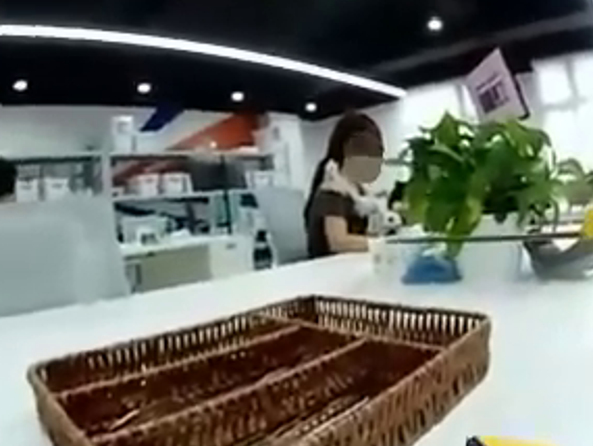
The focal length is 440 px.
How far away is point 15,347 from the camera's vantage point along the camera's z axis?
439 mm

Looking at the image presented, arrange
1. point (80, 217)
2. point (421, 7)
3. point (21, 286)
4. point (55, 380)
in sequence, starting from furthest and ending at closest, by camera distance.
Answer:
point (421, 7) → point (80, 217) → point (21, 286) → point (55, 380)

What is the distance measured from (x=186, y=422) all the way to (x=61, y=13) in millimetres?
3539

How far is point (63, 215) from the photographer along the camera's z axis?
36.88 inches

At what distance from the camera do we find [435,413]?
0.855 feet

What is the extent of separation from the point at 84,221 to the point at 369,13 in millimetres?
3470

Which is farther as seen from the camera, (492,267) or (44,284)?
(44,284)

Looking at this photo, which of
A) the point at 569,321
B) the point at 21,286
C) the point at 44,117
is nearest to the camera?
the point at 569,321

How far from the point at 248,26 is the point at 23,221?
10.753 ft

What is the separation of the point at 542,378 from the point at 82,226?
98.0 centimetres

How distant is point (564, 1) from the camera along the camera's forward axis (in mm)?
3330

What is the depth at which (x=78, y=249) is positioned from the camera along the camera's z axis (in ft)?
3.102

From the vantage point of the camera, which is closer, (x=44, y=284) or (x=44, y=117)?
(x=44, y=284)

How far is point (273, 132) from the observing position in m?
5.578

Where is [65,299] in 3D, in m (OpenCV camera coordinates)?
(-0.529, 0.179, 0.905)

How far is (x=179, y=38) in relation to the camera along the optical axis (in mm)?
3628

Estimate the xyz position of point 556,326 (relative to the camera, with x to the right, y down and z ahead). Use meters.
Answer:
(0.279, 0.105, 0.398)

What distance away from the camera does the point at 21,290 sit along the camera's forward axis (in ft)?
2.769

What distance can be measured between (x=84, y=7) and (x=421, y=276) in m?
3.282

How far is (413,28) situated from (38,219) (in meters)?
3.987

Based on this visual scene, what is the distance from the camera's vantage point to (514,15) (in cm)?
367.3

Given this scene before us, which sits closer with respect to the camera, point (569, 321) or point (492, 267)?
point (569, 321)

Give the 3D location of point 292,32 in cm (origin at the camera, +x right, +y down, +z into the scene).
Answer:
(0.7, -176.6, 383.0)
